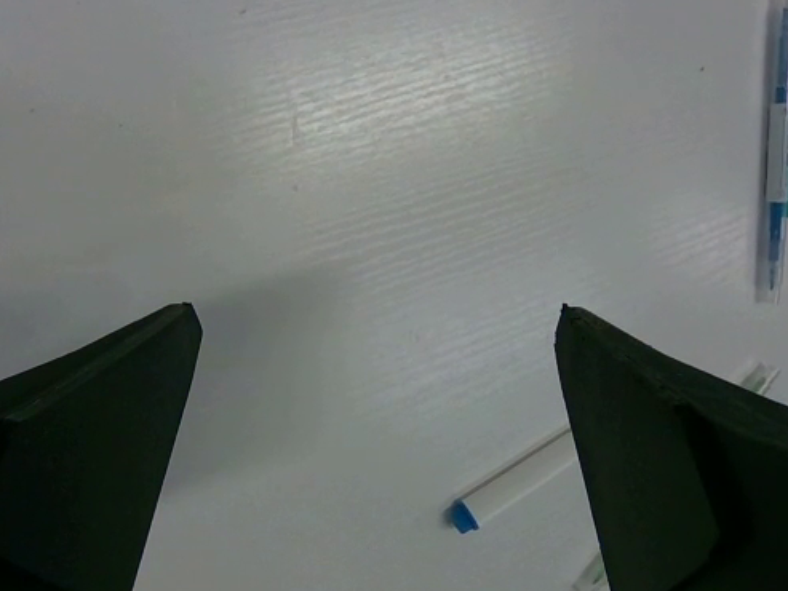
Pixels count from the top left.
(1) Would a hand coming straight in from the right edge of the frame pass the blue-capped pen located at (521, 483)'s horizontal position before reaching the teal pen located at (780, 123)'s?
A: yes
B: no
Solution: B: no
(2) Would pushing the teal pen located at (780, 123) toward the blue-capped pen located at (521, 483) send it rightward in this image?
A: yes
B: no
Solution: B: no
